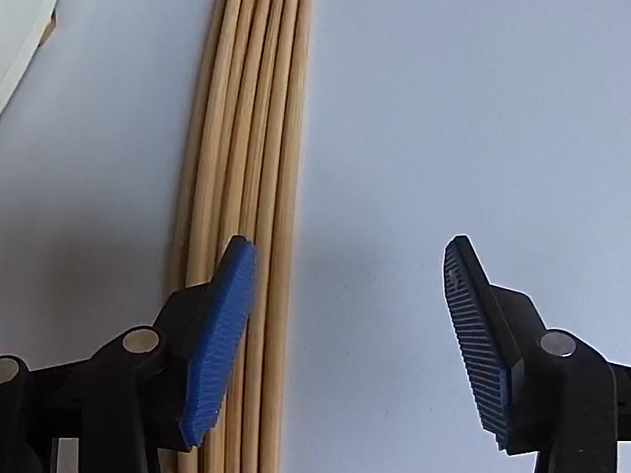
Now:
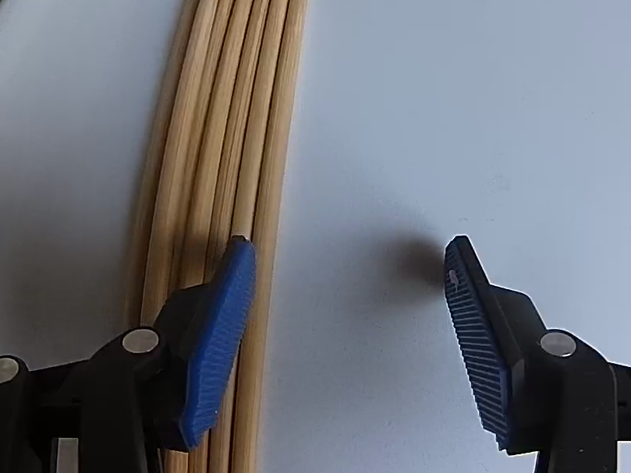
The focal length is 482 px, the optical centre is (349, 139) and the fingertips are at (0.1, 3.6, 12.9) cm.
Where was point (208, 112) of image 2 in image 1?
[229, 158]
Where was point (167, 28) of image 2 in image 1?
[187, 81]
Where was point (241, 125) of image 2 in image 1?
[257, 168]
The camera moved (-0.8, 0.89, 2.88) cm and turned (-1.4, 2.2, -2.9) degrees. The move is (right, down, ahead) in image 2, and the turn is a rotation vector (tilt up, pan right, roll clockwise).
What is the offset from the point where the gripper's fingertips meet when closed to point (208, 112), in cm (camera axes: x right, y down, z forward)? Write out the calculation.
Same point in image 1: (229, 158)
Lens distortion: small
Corrected for the turn = (229, 158) rotated by (1.4, -2.2, 2.9) degrees = (209, 140)
Disparity in y = 140 - 112 = 28 px
Pixels from centre = 140 - 139 = 1 px
Depth = (focal length * move down - pixels from centre * move ahead) / disparity = (482 * 0.89 - 1 * 2.88) / 28 = (428.98 - 2.88) / 28 = 426.1 / 28 = 15.2 cm
Right of the camera: about -4.6 cm
Down from the camera: about -0.9 cm
From the fingertips = (right, down, depth) - fingertips = (-4.6, -0.9, 15.2) - (0.1, 3.6, 12.9) = (-4.7, -4.5, 2.3) cm
If I closed now, would that point be between the fingertips? no
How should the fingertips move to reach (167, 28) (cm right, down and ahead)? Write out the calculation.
Same point in image 1: (187, 81)
Lens distortion: too large to triangulate
Estimated depth: about 17.5 cm
Right of the camera: about -7.1 cm
Down from the camera: about -4.4 cm
From the fingertips = (right, down, depth) - fingertips = (-7.1, -4.4, 17.5) - (0.1, 3.6, 12.9) = (-7.2, -8.0, 4.6) cm
If I closed now, would that point be between the fingertips? no
